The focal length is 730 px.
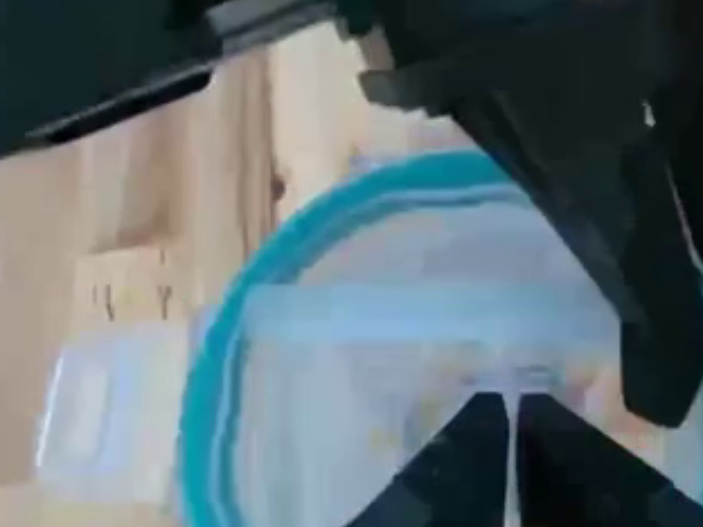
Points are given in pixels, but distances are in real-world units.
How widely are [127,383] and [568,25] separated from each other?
0.23 metres

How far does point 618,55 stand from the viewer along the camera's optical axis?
117 millimetres

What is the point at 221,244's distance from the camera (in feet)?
1.03

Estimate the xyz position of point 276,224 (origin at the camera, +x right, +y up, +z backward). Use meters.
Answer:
(-0.030, 0.016, -0.312)

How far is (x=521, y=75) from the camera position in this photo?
114 millimetres

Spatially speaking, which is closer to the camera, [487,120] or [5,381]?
[487,120]

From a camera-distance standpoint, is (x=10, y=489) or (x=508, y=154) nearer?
(x=508, y=154)

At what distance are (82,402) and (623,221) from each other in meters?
0.24

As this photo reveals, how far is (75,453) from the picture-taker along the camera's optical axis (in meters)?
0.29

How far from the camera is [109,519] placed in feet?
0.89

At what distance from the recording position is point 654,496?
2.60 inches

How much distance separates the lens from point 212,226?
318mm

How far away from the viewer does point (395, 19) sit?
0.355 ft

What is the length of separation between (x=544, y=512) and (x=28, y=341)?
0.912ft

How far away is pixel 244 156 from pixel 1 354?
12.9 centimetres

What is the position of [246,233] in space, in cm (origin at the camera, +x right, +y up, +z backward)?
(-4.2, 1.2, -31.3)

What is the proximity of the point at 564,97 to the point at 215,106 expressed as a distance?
0.25 m

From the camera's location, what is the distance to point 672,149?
136 mm

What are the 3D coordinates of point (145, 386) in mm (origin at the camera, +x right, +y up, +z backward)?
(-79, -48, -292)
